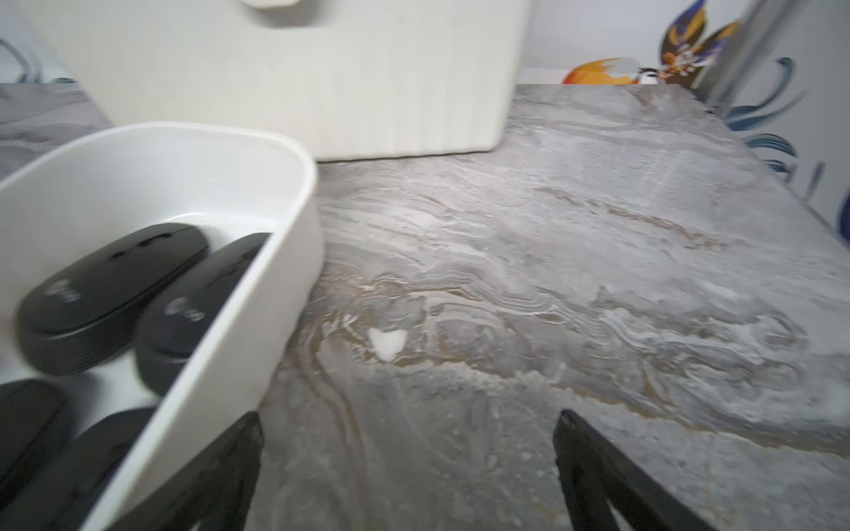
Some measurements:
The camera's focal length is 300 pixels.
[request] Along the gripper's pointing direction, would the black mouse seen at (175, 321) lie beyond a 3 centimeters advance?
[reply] yep
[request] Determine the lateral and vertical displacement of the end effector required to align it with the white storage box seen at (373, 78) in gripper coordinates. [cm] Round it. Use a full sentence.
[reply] Aligning the claw with the white storage box seen at (373, 78) in the gripper's own frame takes 3 centimeters left and 10 centimeters up.
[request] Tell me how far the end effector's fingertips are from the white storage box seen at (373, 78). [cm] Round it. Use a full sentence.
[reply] The white storage box seen at (373, 78) sits 21 centimeters from the gripper's fingertips.
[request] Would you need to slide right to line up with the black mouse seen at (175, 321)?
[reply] nope
